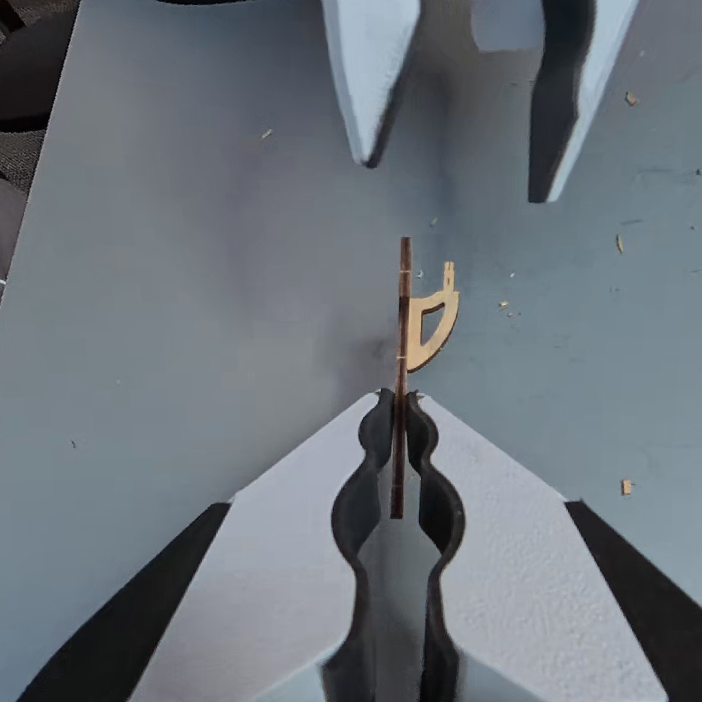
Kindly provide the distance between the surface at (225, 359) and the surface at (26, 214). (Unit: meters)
Roughly 0.120 m in a straight line.

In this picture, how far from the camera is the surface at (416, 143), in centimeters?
Around 22.5 cm.

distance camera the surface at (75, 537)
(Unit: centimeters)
Its depth is about 18.6 cm.

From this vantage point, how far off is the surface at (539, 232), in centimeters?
Estimated at 19.4 cm.

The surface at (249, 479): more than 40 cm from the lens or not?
no

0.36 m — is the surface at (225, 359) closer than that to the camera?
yes

